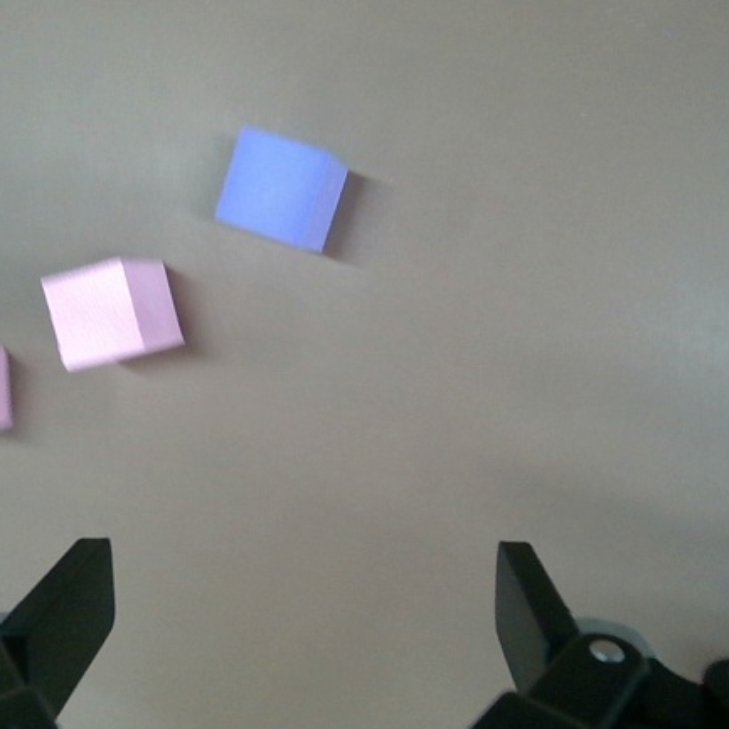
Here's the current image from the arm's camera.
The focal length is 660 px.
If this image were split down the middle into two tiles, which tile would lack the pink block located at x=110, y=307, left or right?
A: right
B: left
A
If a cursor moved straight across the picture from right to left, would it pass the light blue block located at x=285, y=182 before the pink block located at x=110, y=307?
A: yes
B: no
A
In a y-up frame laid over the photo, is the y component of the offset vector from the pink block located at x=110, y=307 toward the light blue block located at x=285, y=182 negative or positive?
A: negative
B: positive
B
